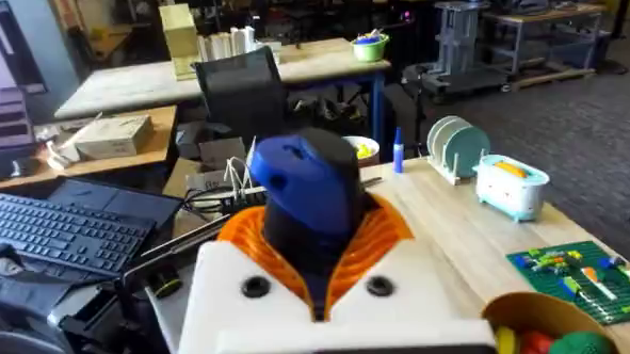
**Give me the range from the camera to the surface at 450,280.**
2.2 feet

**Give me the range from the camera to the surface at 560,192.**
8.4 feet

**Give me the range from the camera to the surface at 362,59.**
8.4 feet

